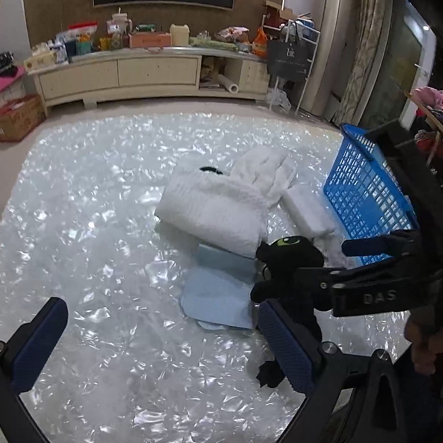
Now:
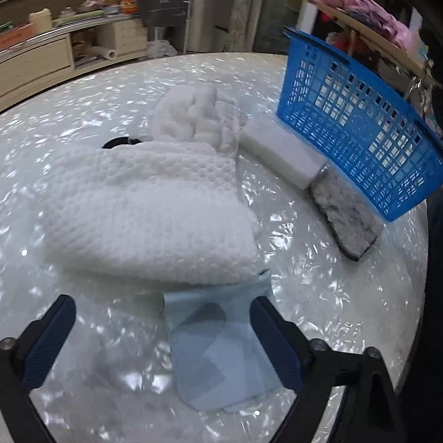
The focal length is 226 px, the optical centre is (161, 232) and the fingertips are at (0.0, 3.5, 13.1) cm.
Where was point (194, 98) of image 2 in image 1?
[266, 159]
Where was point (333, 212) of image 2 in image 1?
[325, 259]
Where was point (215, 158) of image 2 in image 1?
[258, 196]
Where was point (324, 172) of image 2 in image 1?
[331, 236]
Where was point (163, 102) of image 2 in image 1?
[246, 154]
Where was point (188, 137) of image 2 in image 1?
[250, 182]
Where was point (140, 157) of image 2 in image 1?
[219, 182]
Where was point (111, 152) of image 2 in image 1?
[205, 174]
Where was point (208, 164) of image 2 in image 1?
[253, 197]
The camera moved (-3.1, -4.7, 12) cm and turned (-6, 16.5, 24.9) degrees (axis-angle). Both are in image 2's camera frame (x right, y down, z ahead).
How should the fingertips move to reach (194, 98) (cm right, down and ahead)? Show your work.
Match in image 1: (266, 159)
Lens distortion: too large to triangulate
Estimated depth ≈ 20.9 cm
Right of the camera ≈ 3.6 cm
Down from the camera ≈ -14.3 cm
From the fingertips = (right, down, depth) - fingertips = (3.6, -14.3, 20.9) - (0.0, 3.5, 13.1) = (3.6, -17.8, 7.8) cm
Between the fingers? no
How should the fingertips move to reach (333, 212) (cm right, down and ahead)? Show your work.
Match in image 1: (325, 259)
Lens distortion: significant, but it mostly cancels in the depth
Corrected for the turn = (325, 259) rotated by (6, -16.5, -24.9) degrees = (235, 185)
Shift in x = 235 - 333 = -98 px
Pixels from centre = 235 - 161 = 74 px
Depth = (focal length × move right - pixels from centre × move ahead) / shift = (226 × (-3.1) - 74 × 12) / (-98) = (-700.6 - 888) / (-98) = -1588.6 / (-98) = 16.2 cm
Right of the camera ≈ 15.7 cm
Down from the camera ≈ -1.8 cm
From the fingertips = (right, down, depth) - fingertips = (15.7, -1.8, 16.2) - (0.0, 3.5, 13.1) = (15.7, -5.3, 3.1) cm
Between the fingers? no
